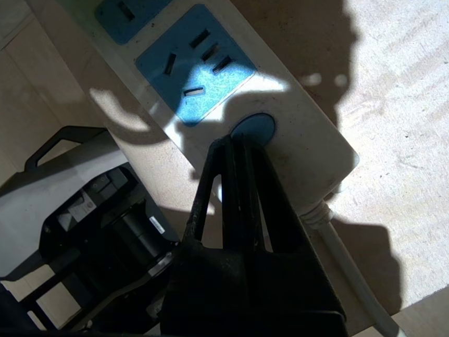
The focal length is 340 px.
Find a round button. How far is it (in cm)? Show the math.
Pixel: (254, 126)
Endpoints: (239, 121), (274, 133)
Apparent size = √((274 − 239)² + (133 − 121)²) = 37 px
Physical size ≈ 1.4 cm
Depth = focal length × physical size ÷ apparent size = 340 × 1.4 ÷ 37 = 12.9 cm
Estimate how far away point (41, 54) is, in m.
0.962
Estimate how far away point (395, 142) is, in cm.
13.4
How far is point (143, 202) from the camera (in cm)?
68.0
